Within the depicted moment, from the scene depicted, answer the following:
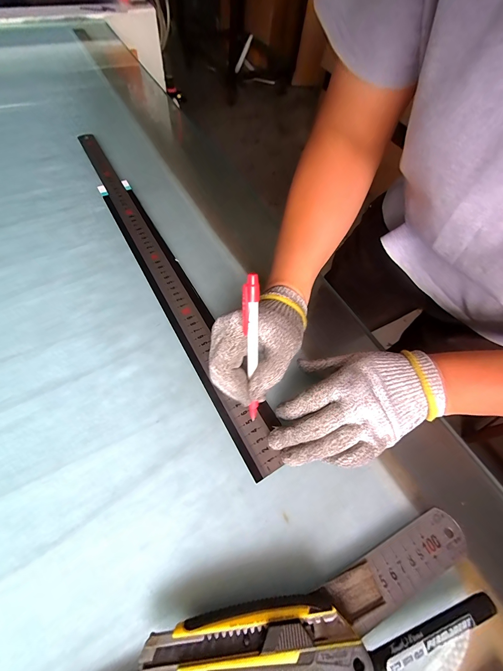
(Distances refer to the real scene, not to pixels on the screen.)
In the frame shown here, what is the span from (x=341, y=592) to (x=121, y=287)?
1.239ft

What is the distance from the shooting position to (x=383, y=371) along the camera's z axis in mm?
274

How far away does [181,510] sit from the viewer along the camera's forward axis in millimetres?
252

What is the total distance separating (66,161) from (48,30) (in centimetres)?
66.8

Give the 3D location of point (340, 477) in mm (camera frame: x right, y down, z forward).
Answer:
(86, 137, 277)

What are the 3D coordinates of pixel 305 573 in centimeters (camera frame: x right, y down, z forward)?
(4.3, 19.0, 22.9)

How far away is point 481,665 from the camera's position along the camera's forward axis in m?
0.214

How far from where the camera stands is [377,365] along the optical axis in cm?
27.8

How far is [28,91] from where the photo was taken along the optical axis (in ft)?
2.790

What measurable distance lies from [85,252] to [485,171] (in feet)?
1.396

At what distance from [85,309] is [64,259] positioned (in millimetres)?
92

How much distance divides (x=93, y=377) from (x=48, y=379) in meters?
0.045

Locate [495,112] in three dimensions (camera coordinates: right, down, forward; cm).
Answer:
(14.8, -13.5, 17.4)

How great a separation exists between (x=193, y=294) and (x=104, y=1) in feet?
3.497

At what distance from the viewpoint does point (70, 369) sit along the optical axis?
1.003 feet

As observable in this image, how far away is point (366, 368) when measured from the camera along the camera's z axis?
0.275m

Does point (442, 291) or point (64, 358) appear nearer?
point (64, 358)

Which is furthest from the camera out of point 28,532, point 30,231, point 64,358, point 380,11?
point 30,231

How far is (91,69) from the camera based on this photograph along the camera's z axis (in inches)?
33.78

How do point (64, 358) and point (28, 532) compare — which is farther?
point (64, 358)

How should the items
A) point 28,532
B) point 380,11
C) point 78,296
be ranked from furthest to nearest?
point 78,296, point 28,532, point 380,11

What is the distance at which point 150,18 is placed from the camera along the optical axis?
0.855 meters
